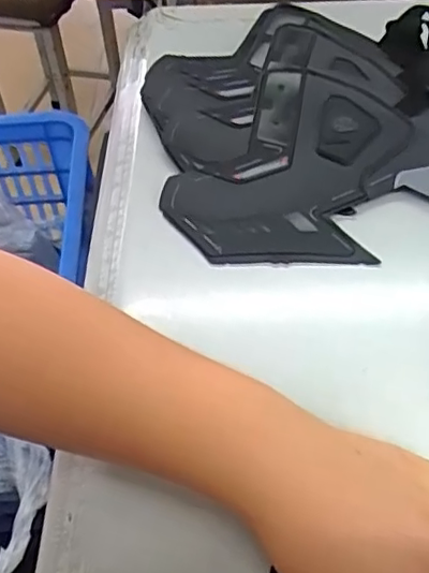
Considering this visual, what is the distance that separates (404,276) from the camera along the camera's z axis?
1.466 ft

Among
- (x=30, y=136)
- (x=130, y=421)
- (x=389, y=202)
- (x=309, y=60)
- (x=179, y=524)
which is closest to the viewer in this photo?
(x=130, y=421)

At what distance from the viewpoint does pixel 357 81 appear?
474 mm

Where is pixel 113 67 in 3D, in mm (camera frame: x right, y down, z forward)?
(-248, -538, 1493)

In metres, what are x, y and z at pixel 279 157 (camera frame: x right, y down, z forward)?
(0.048, -0.095, 0.453)

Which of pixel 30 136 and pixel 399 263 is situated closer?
pixel 399 263

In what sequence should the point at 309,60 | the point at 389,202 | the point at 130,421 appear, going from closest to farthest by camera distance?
the point at 130,421
the point at 389,202
the point at 309,60

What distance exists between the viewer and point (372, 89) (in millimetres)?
471

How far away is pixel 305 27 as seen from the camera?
50.8 cm

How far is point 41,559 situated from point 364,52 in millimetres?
425

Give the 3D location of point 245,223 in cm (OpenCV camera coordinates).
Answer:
(2.1, -4.4, 43.5)

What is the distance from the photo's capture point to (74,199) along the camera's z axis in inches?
30.10

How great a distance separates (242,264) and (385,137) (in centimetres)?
14.8

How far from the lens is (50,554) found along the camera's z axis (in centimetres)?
32.5

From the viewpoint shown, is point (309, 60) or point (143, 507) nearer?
point (143, 507)

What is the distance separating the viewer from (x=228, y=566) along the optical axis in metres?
0.306

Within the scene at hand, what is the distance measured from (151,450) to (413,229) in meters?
0.252

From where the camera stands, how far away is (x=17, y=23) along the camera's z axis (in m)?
1.147

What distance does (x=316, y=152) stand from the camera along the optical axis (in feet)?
1.485

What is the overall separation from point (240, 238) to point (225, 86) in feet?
0.489

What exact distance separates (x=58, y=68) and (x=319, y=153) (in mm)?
935

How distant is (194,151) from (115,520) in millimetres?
261

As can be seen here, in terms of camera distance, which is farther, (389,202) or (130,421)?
(389,202)
